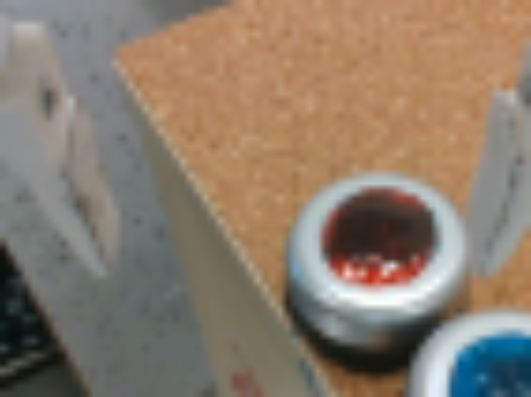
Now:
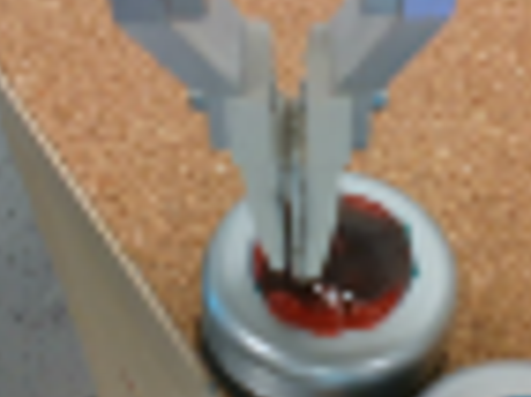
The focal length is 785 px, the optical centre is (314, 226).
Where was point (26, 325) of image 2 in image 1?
[147, 321]
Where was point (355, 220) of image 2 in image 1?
[393, 208]
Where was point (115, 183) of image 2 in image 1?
[227, 185]
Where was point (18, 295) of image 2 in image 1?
[141, 294]
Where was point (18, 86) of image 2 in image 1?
[158, 113]
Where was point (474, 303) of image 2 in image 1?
[498, 275]
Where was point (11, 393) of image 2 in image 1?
[134, 383]
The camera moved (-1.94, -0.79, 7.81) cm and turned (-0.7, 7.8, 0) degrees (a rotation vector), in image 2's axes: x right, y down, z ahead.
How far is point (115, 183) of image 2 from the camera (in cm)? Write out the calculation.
Same point in image 1: (227, 185)
Lens distortion: small
Without the rotation = (227, 185) rotated by (0.7, -7.8, 0) degrees = (116, 174)
Parallax in y = 174 - 183 = -9 px, too small to triangulate
Estimated depth ~ 26.8 cm
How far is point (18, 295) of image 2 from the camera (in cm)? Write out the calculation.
Same point in image 1: (141, 294)
Lens distortion: small
Without the rotation = (141, 294) rotated by (0.7, -7.8, 0) degrees = (25, 287)
Parallax in y = 287 - 295 = -8 px, too small to triangulate
Estimated depth ~ 137.9 cm
